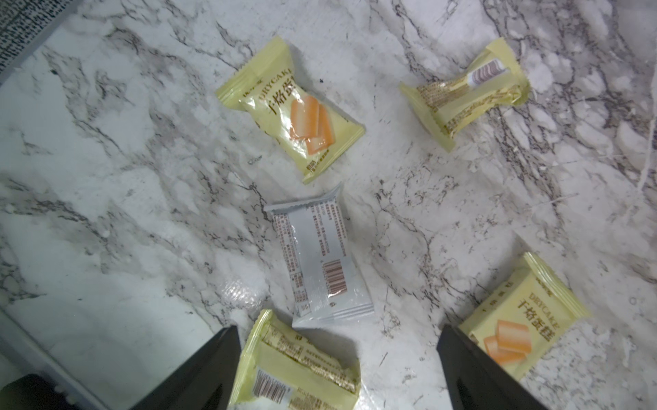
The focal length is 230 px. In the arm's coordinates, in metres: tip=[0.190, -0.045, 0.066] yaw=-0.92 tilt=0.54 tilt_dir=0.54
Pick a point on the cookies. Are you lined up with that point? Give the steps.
Cookies: at (292, 109)
Where the gripper would land: (331, 299)
Offset right in the image ≈ -0.023 m
Offset up in the image ≈ 0.108 m
Image right, in the arm's axes = (cos(yaw), sin(yaw)) = (cos(-0.92), sin(-0.92)) = (0.606, -0.796)
Image up, in the arm's axes = (-sin(yaw), cos(yaw)) = (0.796, 0.606)
Move = offset right × image right + offset up × image up = -0.023 × (0.606, -0.796) + 0.108 × (0.796, 0.606) = (0.072, 0.084) m
Goal = tip + move = (0.190, -0.045) + (0.072, 0.084) = (0.262, 0.039) m
Length of the move = √(0.072² + 0.084²) = 0.111 m
Lined up (within 0.02 m)? 0.111 ≥ 0.02, so no
